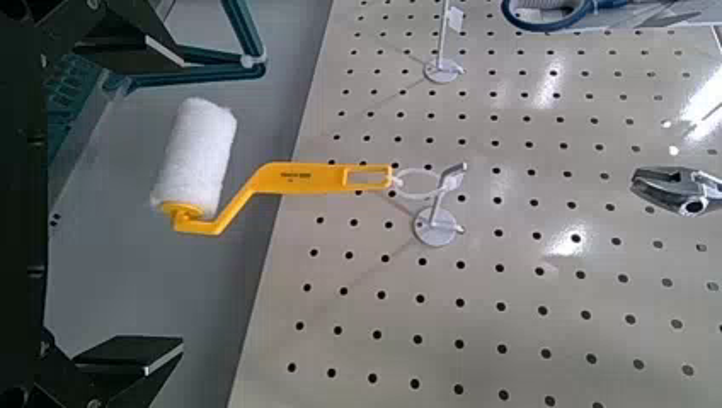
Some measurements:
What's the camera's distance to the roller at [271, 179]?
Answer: 24.7 cm
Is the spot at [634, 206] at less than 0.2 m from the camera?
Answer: No
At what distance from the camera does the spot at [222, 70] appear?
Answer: 27.1 cm
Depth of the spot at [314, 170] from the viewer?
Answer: 24.7 cm
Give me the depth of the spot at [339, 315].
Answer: 27.3 cm
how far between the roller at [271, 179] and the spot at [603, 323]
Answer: 24.8 cm
